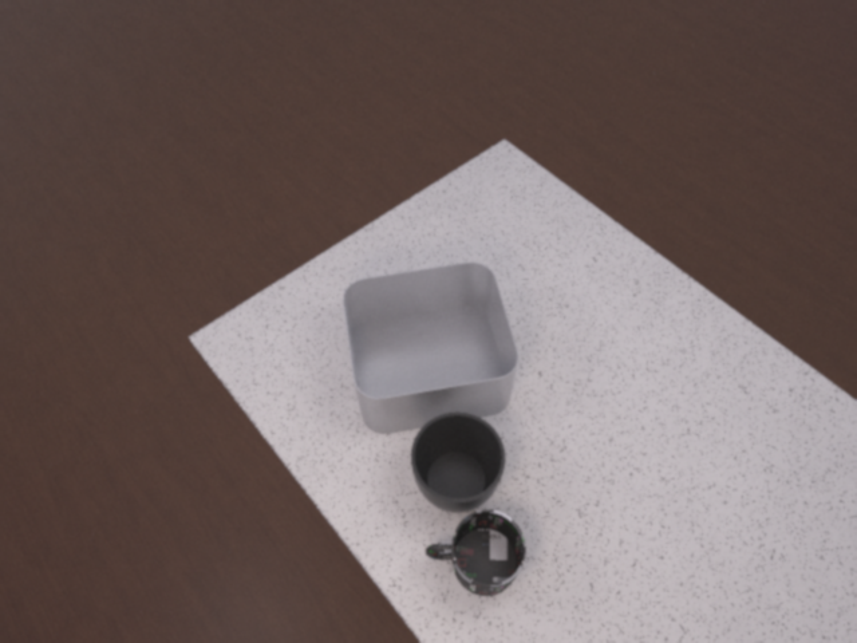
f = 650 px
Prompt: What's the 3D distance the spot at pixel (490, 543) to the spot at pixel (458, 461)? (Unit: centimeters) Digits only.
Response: 12.5

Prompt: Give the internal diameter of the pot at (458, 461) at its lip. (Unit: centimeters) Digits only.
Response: 11.6

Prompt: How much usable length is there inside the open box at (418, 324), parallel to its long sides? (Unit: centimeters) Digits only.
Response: 23.0

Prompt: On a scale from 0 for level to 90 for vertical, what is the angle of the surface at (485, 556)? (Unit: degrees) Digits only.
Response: 0

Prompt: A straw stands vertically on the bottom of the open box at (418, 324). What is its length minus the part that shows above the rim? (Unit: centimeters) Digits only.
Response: 11.8

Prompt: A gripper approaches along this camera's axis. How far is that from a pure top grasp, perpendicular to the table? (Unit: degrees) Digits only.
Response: 33

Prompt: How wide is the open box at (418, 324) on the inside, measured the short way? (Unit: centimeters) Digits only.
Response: 20.2

